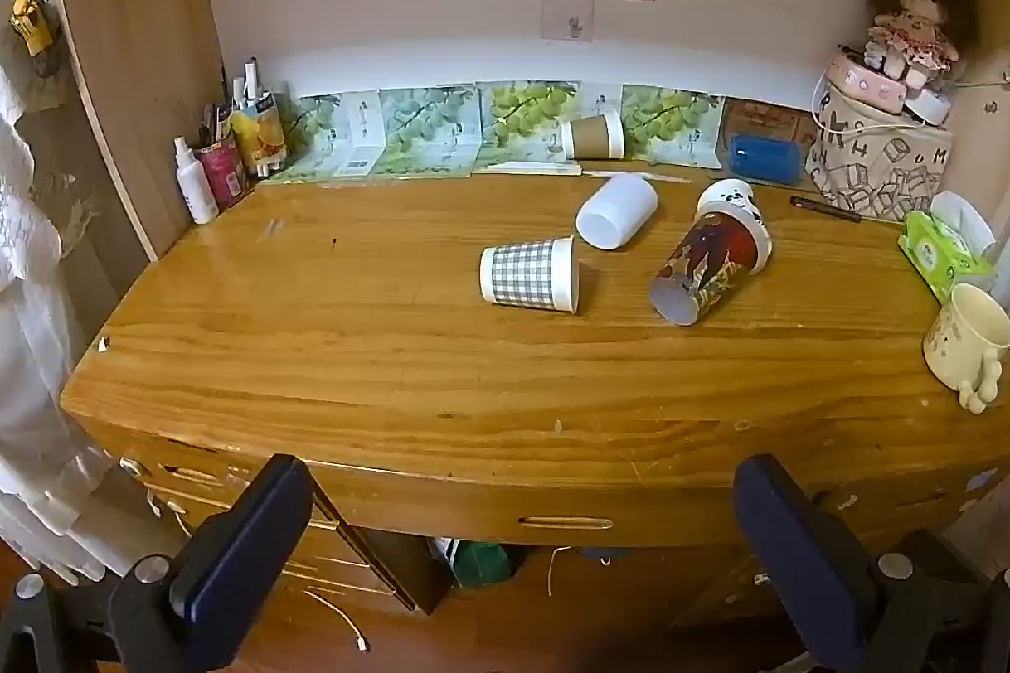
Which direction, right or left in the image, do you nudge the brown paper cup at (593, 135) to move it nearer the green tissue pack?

right

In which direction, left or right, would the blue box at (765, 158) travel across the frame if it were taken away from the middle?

right

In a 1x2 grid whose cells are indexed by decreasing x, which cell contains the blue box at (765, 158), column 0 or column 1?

column 0

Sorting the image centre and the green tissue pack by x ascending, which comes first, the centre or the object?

the centre

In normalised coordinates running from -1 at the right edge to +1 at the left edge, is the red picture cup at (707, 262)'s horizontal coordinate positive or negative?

negative

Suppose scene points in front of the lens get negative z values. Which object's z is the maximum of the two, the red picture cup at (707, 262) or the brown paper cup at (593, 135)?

the red picture cup

